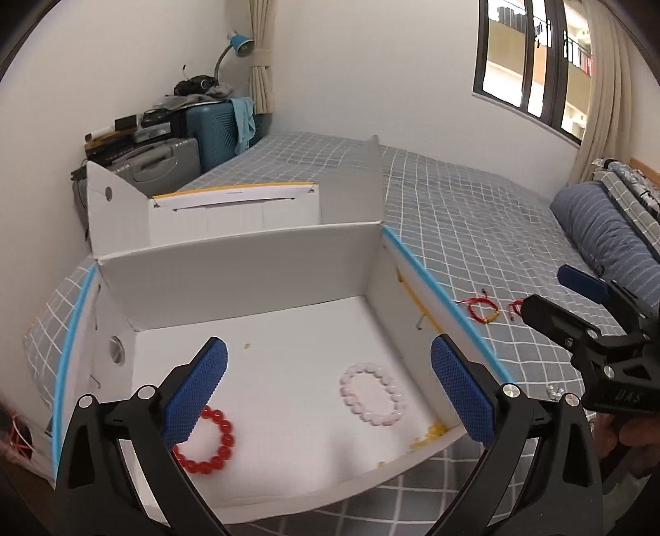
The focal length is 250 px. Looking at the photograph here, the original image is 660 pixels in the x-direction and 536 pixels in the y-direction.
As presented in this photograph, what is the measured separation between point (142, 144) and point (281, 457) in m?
0.935

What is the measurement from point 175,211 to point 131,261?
9.51 inches

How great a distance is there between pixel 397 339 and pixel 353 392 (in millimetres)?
88

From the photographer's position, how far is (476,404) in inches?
2.59

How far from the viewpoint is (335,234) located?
0.280 m

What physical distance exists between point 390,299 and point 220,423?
0.236 metres

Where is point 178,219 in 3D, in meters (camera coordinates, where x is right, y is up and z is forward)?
(-0.279, 0.095, 0.407)

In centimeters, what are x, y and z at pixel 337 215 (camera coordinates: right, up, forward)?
(1.6, 9.6, 43.1)

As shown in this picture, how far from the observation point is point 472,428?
6.4 centimetres

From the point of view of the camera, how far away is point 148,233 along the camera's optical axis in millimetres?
384

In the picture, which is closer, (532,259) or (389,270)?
(389,270)

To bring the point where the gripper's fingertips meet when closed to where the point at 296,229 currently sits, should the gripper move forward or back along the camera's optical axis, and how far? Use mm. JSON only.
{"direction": "forward", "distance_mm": 128}

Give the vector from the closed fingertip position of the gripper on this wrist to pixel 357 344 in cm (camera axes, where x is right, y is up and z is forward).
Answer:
(3.6, -5.5, 17.0)

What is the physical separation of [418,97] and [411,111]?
0.084 m

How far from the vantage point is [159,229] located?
0.394m

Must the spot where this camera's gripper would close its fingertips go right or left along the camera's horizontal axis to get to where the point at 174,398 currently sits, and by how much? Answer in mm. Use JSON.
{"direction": "left", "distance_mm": 49}

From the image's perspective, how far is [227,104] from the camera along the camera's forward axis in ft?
2.703

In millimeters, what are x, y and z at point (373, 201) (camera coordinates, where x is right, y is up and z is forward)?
(57, 88, 313)

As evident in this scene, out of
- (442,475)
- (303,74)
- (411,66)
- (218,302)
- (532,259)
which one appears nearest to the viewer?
(442,475)

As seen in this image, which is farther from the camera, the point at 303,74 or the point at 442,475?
the point at 303,74

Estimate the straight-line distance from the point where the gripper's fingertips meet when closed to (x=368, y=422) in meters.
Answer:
0.158

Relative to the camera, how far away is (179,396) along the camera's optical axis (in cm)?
6.5

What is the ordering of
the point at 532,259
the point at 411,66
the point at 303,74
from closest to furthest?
the point at 532,259, the point at 411,66, the point at 303,74

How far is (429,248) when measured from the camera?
51.9cm

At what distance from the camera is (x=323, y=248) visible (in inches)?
11.27

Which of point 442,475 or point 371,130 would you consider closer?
point 442,475

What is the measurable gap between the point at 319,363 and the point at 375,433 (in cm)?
10.1
